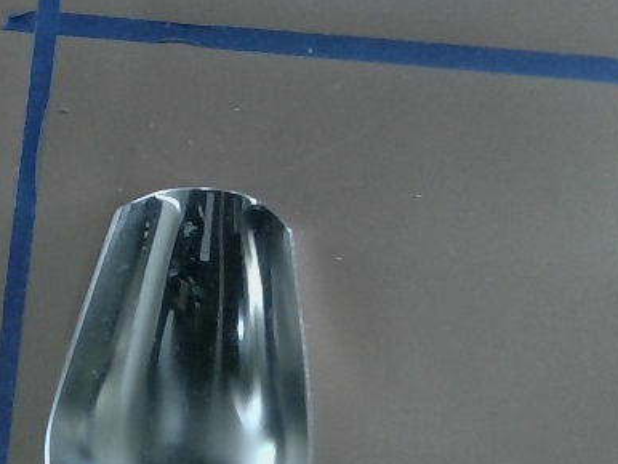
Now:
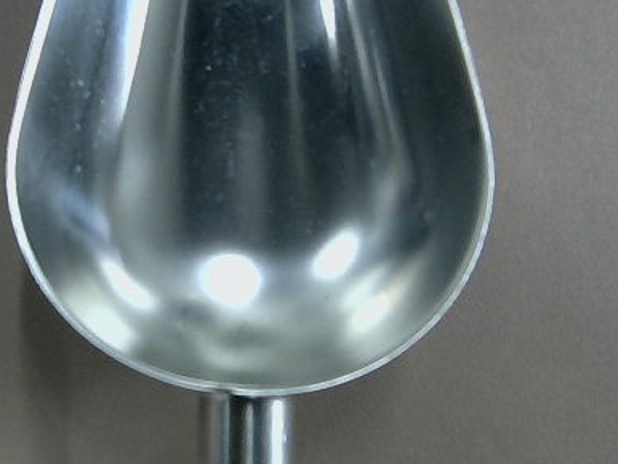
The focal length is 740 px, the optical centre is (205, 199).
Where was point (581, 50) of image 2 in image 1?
[420, 355]
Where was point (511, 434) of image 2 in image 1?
out of view
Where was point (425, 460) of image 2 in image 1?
out of view
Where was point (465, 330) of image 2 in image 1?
out of view
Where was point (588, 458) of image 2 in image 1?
out of view
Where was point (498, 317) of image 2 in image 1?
out of view
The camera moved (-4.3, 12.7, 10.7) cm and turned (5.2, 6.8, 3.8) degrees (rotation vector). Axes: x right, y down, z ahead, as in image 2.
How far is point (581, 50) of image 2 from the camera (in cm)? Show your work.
Same point in image 1: (420, 355)
Lens distortion: small
Without the rotation = (420, 355) rotated by (-5.2, -6.8, -3.8) degrees = (343, 410)
Parallax in y = 410 - 50 = 360 px
Pixels from centre = 410 - 199 = 211 px
Depth = (focal length * move down - pixels from centre * move ahead) / parallax = (740 * 12.7 - 211 * 10.7) / 360 = (9398 - 2257.7) / 360 = 7140.3 / 360 = 19.8 cm
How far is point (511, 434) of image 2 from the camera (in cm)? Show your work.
Same point in image 1: out of view, so can't triangulate
Depth by eye ≈ 18.9 cm
